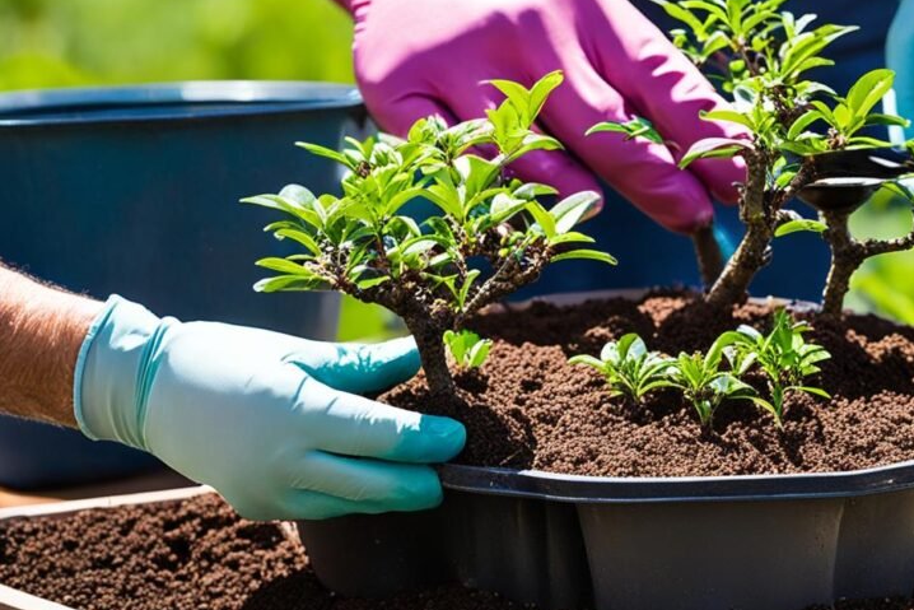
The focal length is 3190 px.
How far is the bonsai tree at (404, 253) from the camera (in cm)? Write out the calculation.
Edge pixels: (277, 293), (593, 192)
Actual size ≈ 17.9 cm
Size in pixels = √((593 - 277)² + (293 - 192)²) = 332 px
Distance = focal length × actual size / size in pixels = 3190 × 17.9 / 332 = 172.0 cm
